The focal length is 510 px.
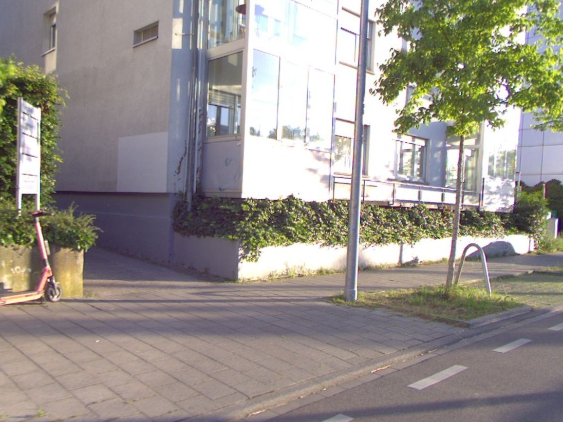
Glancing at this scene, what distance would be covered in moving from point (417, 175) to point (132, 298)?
13.4 meters

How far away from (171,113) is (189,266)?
10.1ft

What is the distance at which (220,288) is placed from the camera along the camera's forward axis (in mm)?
8325

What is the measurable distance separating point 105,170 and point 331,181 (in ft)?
18.0

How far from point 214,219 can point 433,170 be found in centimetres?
1123

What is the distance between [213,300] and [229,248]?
87.3 inches

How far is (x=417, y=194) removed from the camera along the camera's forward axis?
15.4 meters

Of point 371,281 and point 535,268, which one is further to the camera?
point 535,268

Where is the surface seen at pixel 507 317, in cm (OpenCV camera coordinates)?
(328, 152, 818)

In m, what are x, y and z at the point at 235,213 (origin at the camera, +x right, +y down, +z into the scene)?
(-0.93, 0.06, 10.11)

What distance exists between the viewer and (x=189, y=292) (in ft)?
25.3

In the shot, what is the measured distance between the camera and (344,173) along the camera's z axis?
15.1 metres

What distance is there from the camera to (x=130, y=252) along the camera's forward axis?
1120 cm

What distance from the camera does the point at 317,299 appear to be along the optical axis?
797 centimetres

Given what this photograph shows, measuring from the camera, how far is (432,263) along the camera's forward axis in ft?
47.0

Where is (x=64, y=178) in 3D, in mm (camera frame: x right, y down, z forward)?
(-6136, -890, 13703)

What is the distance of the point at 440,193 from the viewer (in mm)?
16441

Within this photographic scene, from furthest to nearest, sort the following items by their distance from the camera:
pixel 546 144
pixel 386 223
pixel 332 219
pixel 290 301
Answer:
pixel 546 144
pixel 386 223
pixel 332 219
pixel 290 301

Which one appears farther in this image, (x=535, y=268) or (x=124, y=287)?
(x=535, y=268)

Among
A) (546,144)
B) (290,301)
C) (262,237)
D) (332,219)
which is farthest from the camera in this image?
(546,144)

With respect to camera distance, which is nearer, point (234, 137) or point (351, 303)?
point (351, 303)

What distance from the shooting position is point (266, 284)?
9.01m

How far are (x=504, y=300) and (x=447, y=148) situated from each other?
1144cm
